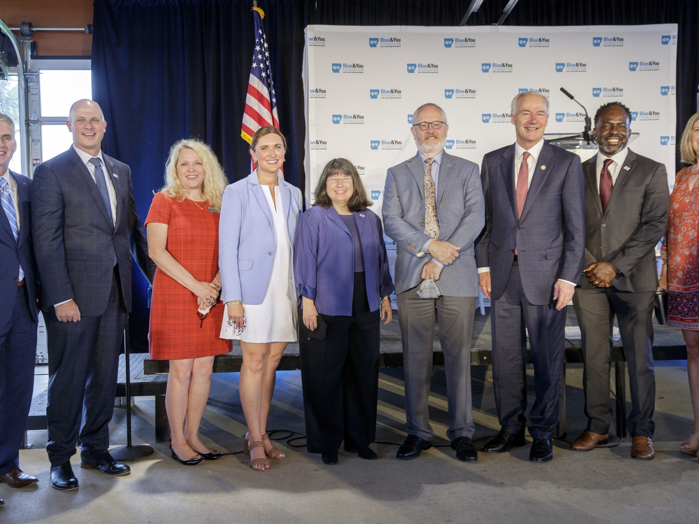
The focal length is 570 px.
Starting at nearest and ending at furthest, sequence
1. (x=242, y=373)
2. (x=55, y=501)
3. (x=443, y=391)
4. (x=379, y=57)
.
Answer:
(x=55, y=501) → (x=242, y=373) → (x=443, y=391) → (x=379, y=57)

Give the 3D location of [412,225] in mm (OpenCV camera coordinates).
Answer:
(327, -192, 2968)

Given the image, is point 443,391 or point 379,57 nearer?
point 443,391

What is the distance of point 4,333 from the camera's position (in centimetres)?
249

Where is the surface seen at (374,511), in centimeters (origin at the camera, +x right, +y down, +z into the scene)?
(10, 102, 233)

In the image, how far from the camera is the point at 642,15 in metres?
5.97

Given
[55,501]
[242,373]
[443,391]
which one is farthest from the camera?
[443,391]

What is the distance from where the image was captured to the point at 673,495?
244 cm

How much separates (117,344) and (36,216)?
721mm

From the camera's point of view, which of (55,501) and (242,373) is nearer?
(55,501)

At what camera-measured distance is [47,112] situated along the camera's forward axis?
5.84m

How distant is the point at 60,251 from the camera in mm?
2593

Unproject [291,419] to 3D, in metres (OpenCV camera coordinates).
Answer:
(-0.39, 1.05, 3.79)

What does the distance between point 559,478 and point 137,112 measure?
4938mm

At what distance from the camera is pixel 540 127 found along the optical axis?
114 inches

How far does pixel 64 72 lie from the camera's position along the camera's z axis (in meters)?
5.85

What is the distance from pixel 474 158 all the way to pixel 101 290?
3.82 m

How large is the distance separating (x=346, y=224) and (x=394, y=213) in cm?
31

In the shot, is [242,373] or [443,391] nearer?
[242,373]

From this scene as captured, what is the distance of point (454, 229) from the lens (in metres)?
2.90

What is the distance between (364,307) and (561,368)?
1.06 m

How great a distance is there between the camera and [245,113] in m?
5.27

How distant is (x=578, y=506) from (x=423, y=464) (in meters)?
0.75
